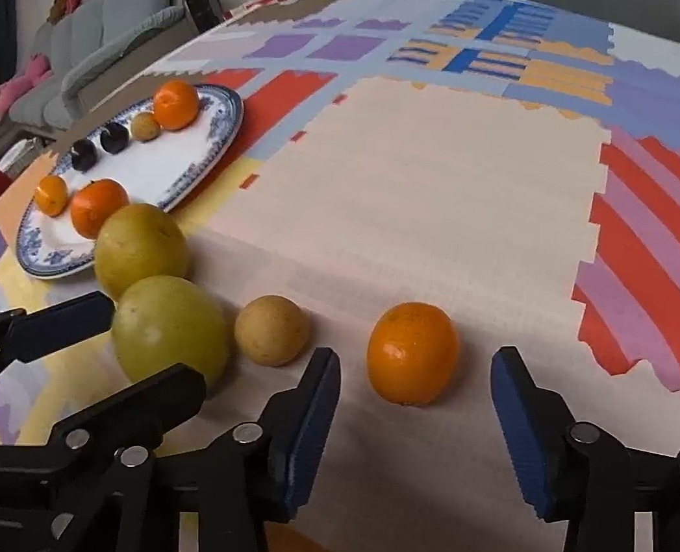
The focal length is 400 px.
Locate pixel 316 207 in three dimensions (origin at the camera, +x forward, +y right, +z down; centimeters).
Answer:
(20.6, -1.3, -3.5)

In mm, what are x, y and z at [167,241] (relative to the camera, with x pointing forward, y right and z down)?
(167, -78, -14)

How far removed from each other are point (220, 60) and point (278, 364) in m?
0.391

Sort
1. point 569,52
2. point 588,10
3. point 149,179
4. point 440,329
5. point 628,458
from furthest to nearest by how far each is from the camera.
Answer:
1. point 588,10
2. point 569,52
3. point 149,179
4. point 440,329
5. point 628,458

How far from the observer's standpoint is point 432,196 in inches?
7.66

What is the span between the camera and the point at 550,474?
0.063 m

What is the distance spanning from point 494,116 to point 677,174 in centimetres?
12.5

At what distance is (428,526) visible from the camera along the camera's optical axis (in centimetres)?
10.8

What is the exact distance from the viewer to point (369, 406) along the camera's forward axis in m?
0.138

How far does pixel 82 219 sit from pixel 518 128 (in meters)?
0.274

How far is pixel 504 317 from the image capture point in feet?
0.481

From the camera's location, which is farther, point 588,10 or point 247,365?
point 588,10

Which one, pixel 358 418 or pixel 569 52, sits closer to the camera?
pixel 358 418

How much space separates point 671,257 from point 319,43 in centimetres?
37.4

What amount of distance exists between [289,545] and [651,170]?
0.847 ft

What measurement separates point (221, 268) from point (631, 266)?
195 millimetres

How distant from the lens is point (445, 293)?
0.159 meters

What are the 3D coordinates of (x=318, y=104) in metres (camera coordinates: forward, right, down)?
(0.276, -0.019, -0.125)

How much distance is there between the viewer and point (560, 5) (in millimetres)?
374

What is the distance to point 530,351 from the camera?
0.136 m

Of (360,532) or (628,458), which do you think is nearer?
(628,458)

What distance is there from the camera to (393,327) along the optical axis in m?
0.125

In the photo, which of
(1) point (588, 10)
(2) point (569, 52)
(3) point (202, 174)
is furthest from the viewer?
(1) point (588, 10)
